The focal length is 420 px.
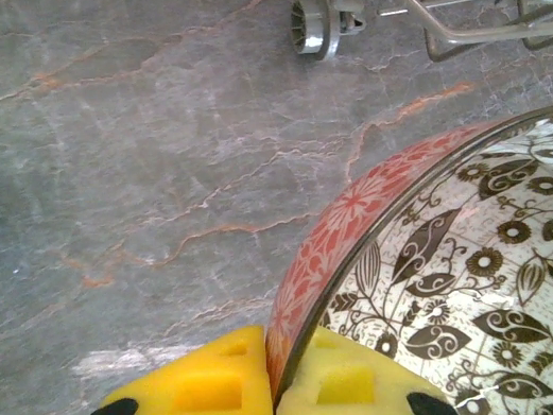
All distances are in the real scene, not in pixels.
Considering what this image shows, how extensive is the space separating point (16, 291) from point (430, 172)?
20.7cm

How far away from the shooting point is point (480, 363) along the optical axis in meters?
0.137

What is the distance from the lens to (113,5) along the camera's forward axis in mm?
205

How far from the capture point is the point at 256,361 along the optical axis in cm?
7.5

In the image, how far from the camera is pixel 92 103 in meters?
0.206

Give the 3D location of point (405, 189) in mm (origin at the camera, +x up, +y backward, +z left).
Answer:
(3, -71, -22)

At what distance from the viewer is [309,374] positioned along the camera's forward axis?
0.231 feet

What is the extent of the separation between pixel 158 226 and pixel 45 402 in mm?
103

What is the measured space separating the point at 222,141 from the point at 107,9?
87mm

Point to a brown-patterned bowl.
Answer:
(476,289)

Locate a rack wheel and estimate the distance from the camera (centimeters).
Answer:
(311, 27), 20.0 centimeters

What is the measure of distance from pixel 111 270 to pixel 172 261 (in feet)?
0.099

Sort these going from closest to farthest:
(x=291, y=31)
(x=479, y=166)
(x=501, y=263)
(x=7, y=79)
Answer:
(x=479, y=166) < (x=501, y=263) < (x=7, y=79) < (x=291, y=31)

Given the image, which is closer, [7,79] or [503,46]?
[7,79]

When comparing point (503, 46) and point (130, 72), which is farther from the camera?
point (503, 46)

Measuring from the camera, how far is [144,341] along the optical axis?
0.716 ft

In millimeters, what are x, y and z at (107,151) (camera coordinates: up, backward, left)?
(28, -209, 85)

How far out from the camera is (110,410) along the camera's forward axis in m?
0.061

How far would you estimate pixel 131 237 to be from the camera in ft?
0.701
